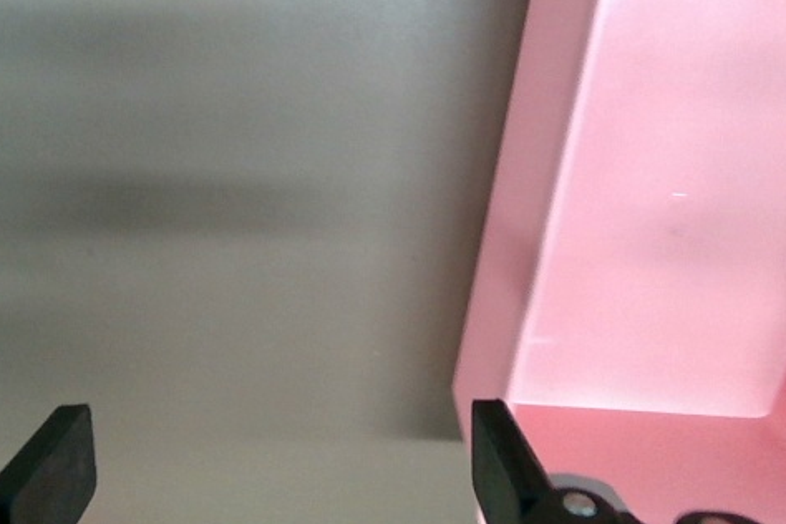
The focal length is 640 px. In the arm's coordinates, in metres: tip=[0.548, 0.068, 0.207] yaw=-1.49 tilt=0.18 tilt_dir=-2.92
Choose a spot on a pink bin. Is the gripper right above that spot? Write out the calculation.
Pink bin: at (659, 324)
Spot straight below the gripper: (292, 175)
Error right in the image ≈ 0.231 m
Error up in the image ≈ -0.105 m
Image right, in the arm's axes = (cos(yaw), sin(yaw)) = (cos(-1.49), sin(-1.49)) = (0.081, -0.997)
Image up, in the arm's axes = (-sin(yaw), cos(yaw)) = (0.997, 0.081)
Move = error right * image right + error up * image up = 0.231 * (0.081, -0.997) + (-0.105) * (0.997, 0.081) = (-0.086, -0.239) m
Goal = tip + move = (0.548, 0.068) + (-0.086, -0.239) = (0.462, -0.171) m
Length of the move = sqrt((-0.086)^2 + (-0.239)^2) = 0.254 m
Lined up (within 0.02 m)? 0.254 >= 0.02, so no
